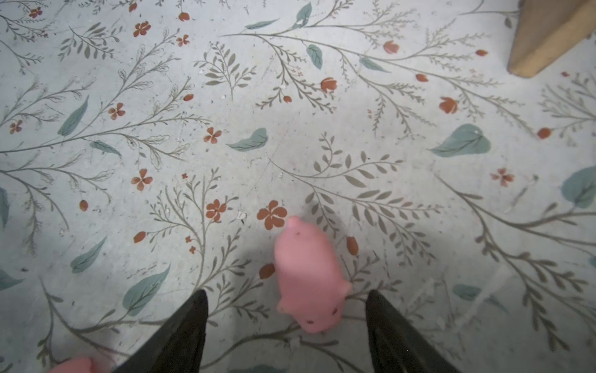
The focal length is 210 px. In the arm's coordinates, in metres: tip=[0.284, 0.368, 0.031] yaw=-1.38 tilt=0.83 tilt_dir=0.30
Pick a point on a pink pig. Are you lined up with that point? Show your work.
Pink pig: pixel (315, 288)
Going straight down, the gripper lands at: (284, 300)
Error right in the image ≈ 0.014 m
Error up in the image ≈ 0.005 m
Image right, in the arm's axes = (cos(yaw), sin(yaw)) = (cos(-1.38), sin(-1.38)) = (0.190, -0.982)
Image up, in the arm's axes = (-sin(yaw), cos(yaw)) = (0.982, 0.190)
Move = error right * image right + error up * image up = 0.014 * (0.190, -0.982) + 0.005 * (0.982, 0.190) = (0.008, -0.013) m
Goal = tip + move = (0.284, 0.368) + (0.008, -0.013) = (0.292, 0.355) m
Distance to move = sqrt(0.008^2 + (-0.013)^2) = 0.015 m
Lined up (within 0.02 m)? 0.015 < 0.02, so yes
